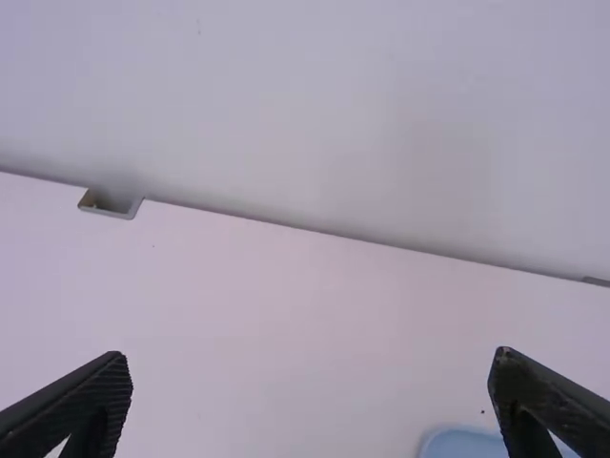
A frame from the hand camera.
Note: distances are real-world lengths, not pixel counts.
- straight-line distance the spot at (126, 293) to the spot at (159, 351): 0.070 m
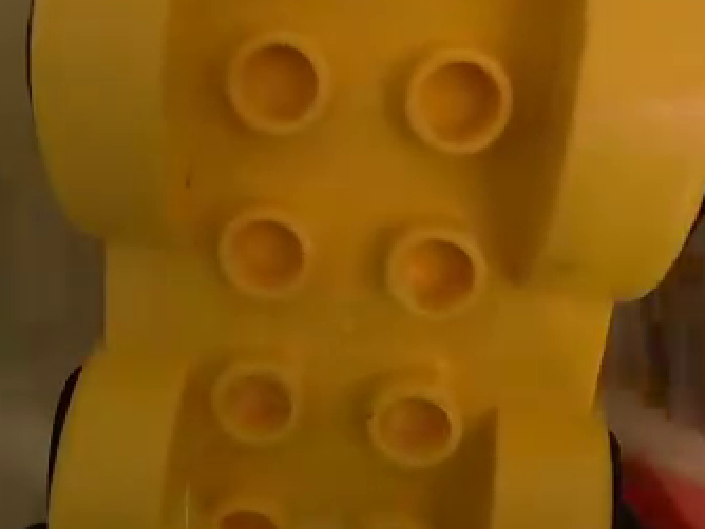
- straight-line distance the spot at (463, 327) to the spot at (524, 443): 0.012 m
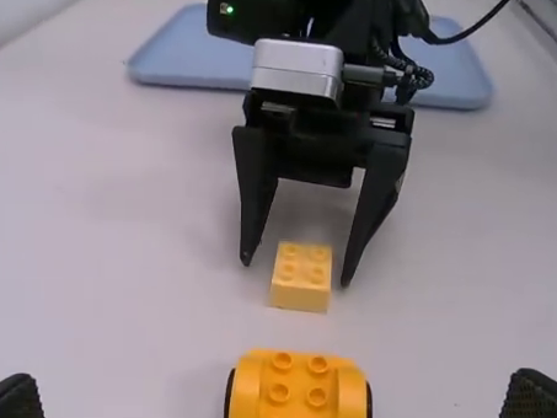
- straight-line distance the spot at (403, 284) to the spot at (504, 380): 0.074 m
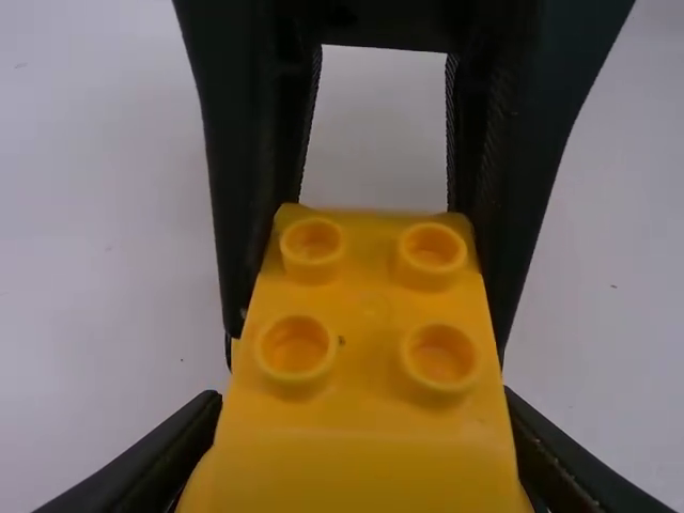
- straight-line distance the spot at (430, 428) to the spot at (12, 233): 0.160 m
